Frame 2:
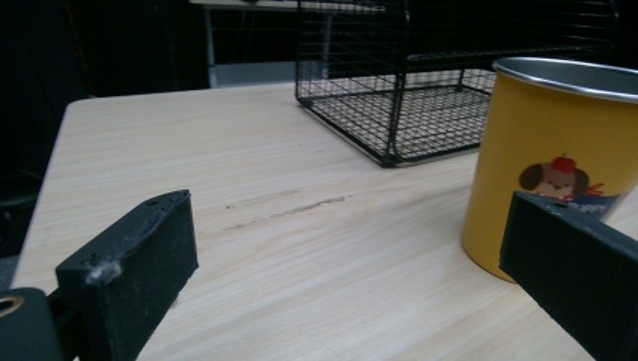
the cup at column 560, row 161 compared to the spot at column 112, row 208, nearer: the cup at column 560, row 161
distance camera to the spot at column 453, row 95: 53.7 cm
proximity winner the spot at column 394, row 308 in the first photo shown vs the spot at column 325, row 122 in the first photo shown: the spot at column 394, row 308 in the first photo shown
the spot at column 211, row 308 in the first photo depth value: 16.5 cm
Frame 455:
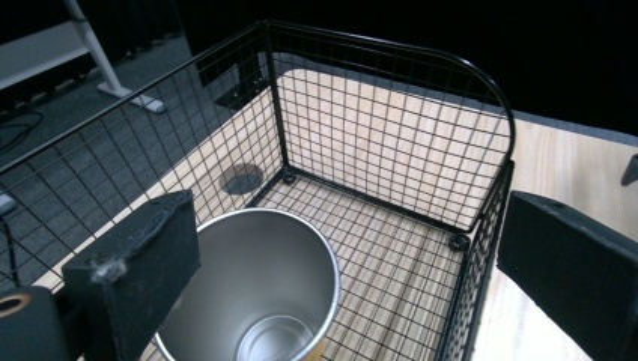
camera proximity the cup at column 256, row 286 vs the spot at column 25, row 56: the cup at column 256, row 286
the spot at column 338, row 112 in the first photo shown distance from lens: 43.0 cm
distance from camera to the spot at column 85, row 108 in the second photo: 171.3 cm
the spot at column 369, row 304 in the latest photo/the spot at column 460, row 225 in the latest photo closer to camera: the spot at column 369, row 304 in the latest photo
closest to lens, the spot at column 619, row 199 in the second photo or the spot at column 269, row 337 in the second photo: the spot at column 269, row 337 in the second photo
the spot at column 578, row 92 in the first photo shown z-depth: 12.7 cm
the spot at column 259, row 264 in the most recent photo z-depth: 21.0 cm
